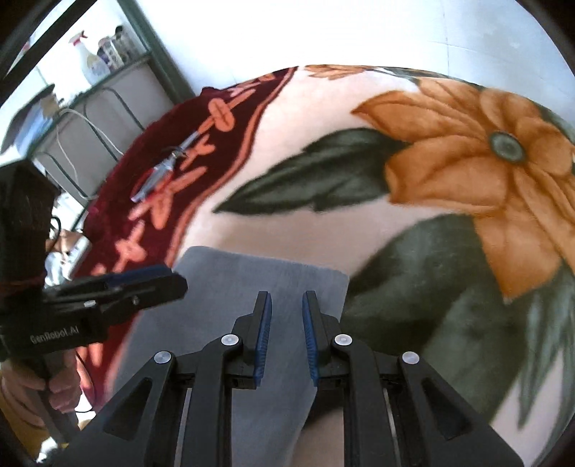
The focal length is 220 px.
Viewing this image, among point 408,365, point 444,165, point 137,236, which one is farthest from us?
point 137,236

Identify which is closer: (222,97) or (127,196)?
(127,196)

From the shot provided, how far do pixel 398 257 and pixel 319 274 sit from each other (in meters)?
0.075

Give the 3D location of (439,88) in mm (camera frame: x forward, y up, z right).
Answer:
(256, 272, 272)

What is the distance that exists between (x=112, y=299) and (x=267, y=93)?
0.470 metres

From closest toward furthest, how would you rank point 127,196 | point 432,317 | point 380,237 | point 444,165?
point 432,317 < point 380,237 < point 444,165 < point 127,196

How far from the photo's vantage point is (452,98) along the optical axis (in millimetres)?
242

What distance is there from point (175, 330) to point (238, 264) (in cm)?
7.5

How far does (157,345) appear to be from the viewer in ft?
0.467

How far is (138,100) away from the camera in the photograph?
51.1 centimetres

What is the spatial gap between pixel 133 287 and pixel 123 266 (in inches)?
9.39

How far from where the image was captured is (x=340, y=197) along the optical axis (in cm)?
22.3

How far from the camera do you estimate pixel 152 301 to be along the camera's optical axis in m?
0.116

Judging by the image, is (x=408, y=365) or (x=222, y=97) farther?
(x=222, y=97)

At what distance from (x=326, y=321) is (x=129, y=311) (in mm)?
110

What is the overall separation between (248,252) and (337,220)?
9.1cm

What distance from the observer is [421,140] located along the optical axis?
24.5 centimetres

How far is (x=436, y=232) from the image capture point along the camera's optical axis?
0.527 ft

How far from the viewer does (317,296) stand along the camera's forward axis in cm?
12.9

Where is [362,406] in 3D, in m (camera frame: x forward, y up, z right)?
(0.047, -0.047, 0.021)

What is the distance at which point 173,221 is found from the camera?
294 millimetres

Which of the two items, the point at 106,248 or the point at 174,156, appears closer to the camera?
the point at 106,248

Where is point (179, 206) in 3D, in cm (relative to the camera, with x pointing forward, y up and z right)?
(31.0, 5.2, -16.5)
